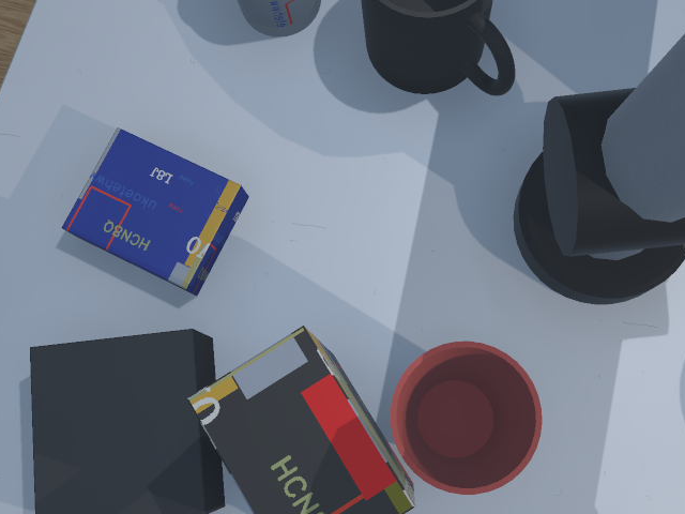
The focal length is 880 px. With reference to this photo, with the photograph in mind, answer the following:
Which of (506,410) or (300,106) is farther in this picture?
(300,106)

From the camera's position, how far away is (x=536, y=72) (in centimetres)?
57.4

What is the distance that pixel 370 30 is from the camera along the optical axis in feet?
1.730

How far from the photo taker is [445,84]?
22.22 inches

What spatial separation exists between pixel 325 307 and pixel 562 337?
0.486 ft

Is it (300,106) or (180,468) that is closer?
(180,468)

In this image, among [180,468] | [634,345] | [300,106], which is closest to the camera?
[180,468]

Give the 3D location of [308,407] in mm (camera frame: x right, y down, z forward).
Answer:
(-15, 66, 384)

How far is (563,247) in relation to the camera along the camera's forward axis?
17.53 inches

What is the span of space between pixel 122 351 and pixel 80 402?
0.118 ft

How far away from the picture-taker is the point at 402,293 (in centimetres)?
55.2

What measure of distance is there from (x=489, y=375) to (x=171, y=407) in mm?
178

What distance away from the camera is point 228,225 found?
0.556m

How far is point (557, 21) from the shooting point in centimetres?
57.9

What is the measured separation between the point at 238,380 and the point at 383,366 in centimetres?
17.2

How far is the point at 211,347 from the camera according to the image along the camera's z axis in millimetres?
548

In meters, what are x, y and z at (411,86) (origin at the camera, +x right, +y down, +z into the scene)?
(0.045, -0.110, 0.566)
